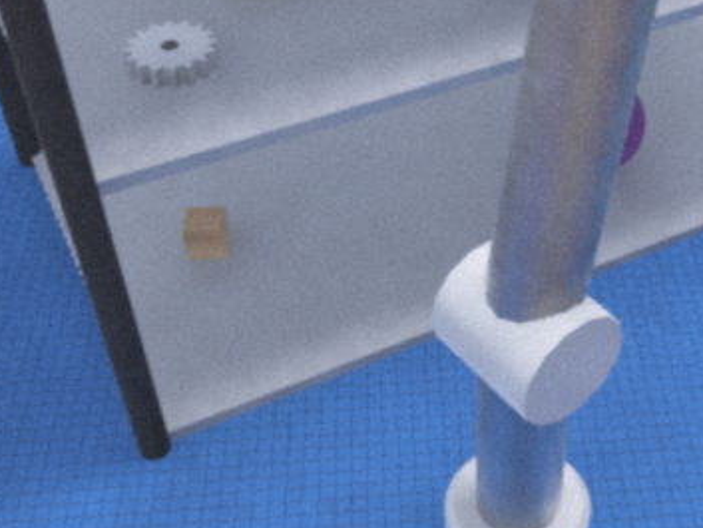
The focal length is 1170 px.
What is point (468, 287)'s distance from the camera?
464 mm

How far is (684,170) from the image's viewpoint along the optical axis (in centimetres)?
76.5

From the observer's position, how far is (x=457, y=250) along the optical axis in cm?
72.5

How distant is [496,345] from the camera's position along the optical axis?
1.480 ft

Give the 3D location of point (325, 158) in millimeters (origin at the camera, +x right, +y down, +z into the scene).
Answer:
(-16, -71, 797)

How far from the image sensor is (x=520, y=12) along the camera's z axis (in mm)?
600

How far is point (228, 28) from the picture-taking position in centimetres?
60.2

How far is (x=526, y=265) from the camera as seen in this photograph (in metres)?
0.43

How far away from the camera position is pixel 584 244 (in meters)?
0.42

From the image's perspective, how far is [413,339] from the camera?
2.219ft
